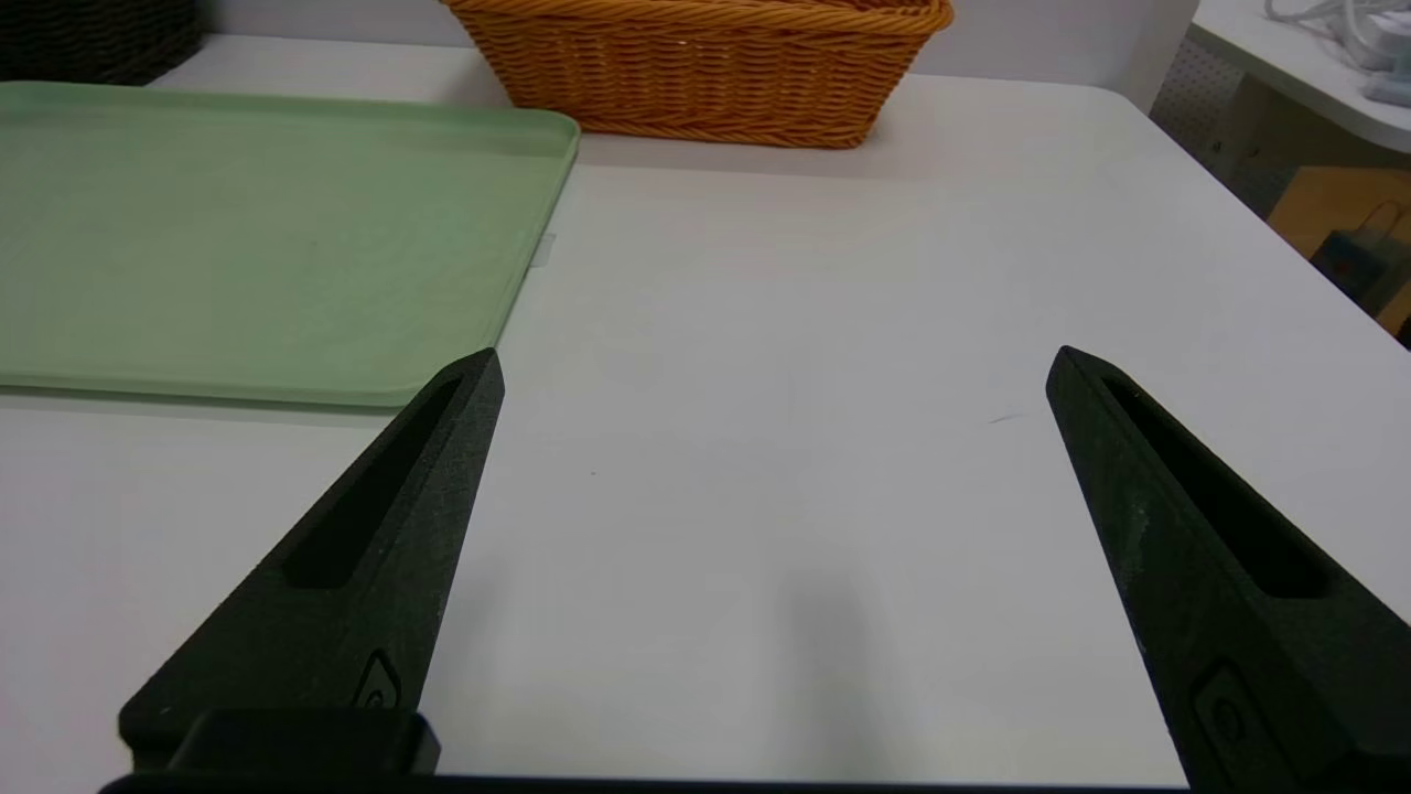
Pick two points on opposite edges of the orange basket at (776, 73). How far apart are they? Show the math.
Real size ~ 23.9 cm
Edge pixels: (496, 74), (903, 74)
Apparent size = 903 - 496 = 407 px
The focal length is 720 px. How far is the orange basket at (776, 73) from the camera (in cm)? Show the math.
Distance = focal length * real size / apparent size = 720 * 23.9 / 407 = 42.3 cm
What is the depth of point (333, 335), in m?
0.290
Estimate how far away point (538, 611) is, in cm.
20.3
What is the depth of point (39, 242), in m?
0.329
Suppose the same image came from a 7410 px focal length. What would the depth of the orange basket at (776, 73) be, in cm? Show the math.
Distance = focal length * real size / apparent size = 7410 * 23.9 / 407 = 435.1 cm
